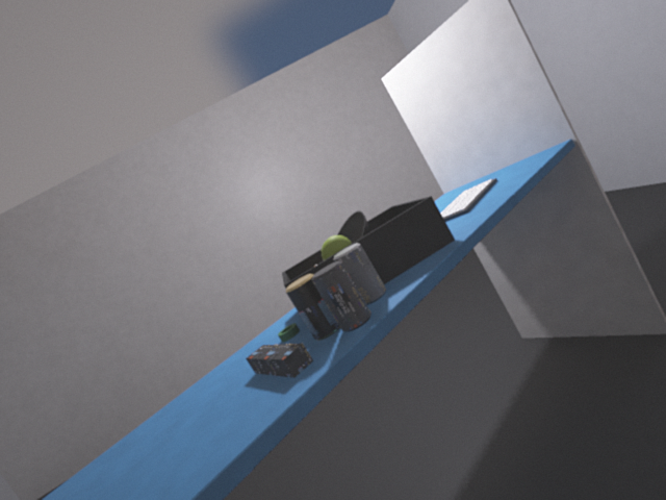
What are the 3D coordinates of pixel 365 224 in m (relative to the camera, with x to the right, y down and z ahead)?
(0.084, -0.065, 0.978)

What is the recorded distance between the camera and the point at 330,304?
2.338 ft

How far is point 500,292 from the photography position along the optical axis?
5.908 feet

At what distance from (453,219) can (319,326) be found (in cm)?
59.5

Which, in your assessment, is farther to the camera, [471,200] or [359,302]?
[471,200]

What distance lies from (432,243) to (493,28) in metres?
0.893

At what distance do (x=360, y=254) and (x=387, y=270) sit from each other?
4.72 inches

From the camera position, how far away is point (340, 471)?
1.664 metres

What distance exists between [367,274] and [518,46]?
3.374 feet

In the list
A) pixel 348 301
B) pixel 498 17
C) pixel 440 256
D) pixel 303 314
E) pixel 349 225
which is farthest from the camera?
pixel 498 17

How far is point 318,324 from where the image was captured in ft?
2.464

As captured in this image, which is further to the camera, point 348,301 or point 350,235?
point 350,235

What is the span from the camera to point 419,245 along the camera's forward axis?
898mm

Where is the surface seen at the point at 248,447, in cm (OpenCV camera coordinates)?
(-11.5, 26.7, 51.8)

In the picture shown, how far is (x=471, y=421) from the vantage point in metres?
1.513

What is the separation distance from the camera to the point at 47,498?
30.91 inches

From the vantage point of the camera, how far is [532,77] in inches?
50.88
